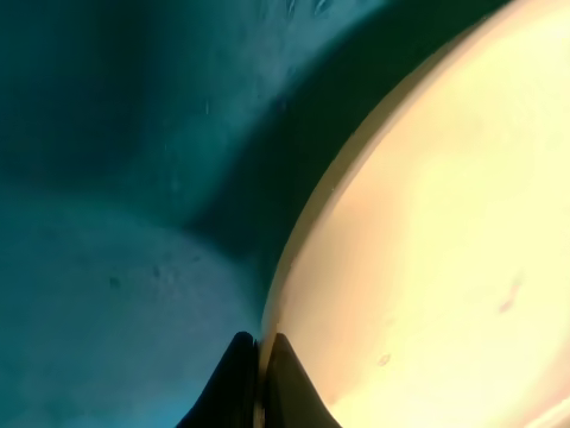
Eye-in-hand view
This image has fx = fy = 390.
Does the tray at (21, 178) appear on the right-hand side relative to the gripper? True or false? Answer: False.
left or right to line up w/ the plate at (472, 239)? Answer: right
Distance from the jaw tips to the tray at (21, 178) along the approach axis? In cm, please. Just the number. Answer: 1.6
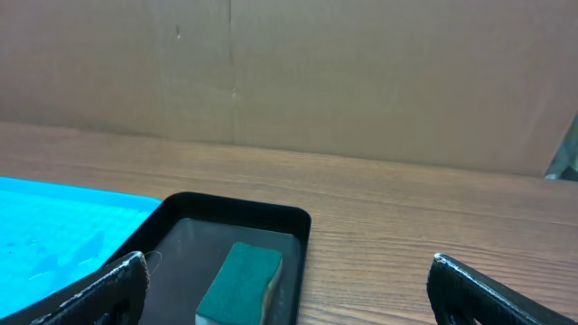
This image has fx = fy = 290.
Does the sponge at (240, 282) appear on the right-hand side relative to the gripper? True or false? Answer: False.
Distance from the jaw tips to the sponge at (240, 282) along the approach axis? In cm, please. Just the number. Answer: 13.0
